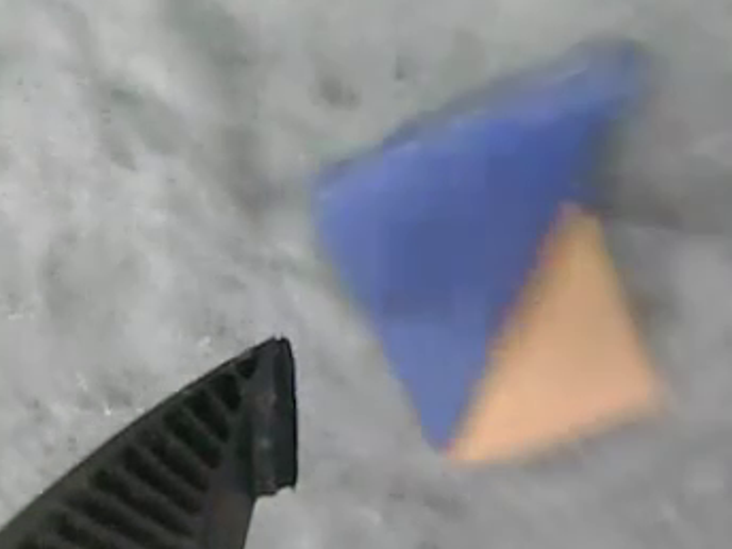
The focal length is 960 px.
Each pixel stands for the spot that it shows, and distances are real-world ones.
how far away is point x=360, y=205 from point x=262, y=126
~1.8cm
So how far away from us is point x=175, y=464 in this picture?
10.9cm.
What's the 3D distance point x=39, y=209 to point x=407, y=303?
Straight line: 5.8cm.
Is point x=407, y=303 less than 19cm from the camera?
yes
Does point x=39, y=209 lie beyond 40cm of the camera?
no
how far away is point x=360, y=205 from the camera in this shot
Maybe 14.0cm.
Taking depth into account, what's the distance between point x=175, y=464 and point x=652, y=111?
Close to 7.6cm.
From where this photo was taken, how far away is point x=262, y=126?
The depth is 13.9cm.
